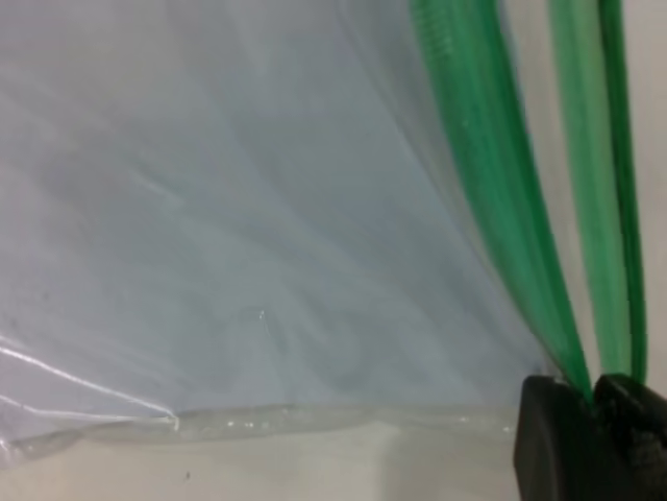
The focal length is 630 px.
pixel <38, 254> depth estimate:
203 mm
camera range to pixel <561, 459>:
96 mm
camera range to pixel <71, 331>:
194 mm
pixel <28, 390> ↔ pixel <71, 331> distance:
21 mm
